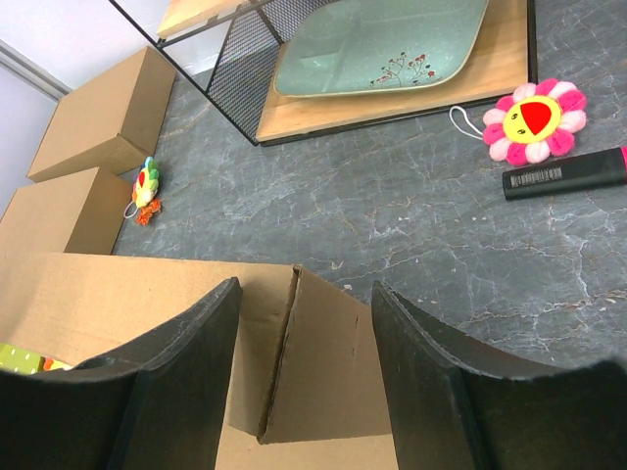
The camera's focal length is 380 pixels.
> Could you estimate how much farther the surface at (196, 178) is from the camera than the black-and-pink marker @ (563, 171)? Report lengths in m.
around 0.241 m
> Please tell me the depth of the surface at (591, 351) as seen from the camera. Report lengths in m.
around 0.231 m
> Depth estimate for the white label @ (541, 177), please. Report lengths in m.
around 0.273 m
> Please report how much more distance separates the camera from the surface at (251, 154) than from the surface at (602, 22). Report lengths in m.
around 0.159 m
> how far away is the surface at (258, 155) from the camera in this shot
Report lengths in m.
around 0.463 m
